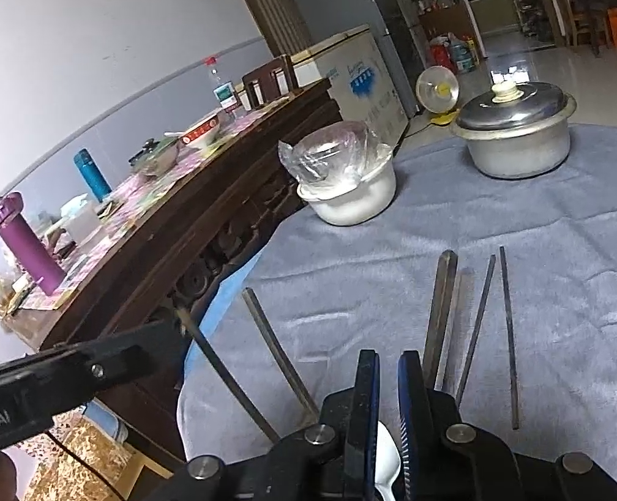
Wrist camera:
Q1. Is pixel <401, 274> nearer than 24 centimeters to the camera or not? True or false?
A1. False

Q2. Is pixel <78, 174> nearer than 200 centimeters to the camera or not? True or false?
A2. True

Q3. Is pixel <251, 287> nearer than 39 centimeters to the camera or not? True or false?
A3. False

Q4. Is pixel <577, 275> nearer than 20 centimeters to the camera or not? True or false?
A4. False

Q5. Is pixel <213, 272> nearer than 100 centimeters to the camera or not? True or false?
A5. True

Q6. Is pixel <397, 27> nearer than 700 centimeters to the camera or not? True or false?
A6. True

